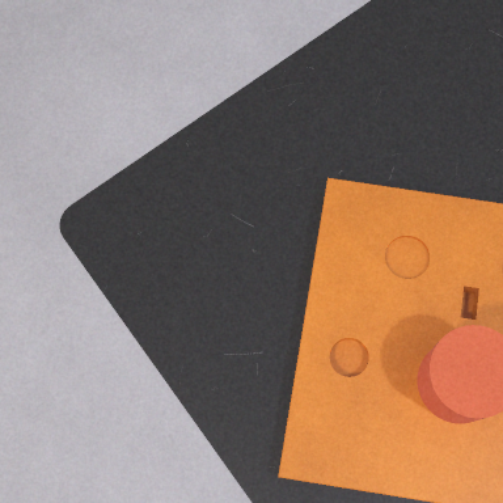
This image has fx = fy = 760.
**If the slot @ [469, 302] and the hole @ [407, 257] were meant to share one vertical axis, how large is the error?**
0.038 m

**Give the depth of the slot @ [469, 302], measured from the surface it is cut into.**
0.012 m

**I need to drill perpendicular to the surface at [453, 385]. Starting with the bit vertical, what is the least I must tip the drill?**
0 degrees

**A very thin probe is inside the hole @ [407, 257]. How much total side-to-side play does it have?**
0.023 m

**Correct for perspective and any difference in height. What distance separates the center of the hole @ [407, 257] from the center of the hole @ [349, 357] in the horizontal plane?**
0.058 m

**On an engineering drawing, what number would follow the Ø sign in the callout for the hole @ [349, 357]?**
0.019 m

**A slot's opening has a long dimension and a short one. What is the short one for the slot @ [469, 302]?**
0.008 m

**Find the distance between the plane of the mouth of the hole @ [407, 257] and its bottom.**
0.003 m

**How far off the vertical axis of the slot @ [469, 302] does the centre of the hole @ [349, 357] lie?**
0.065 m

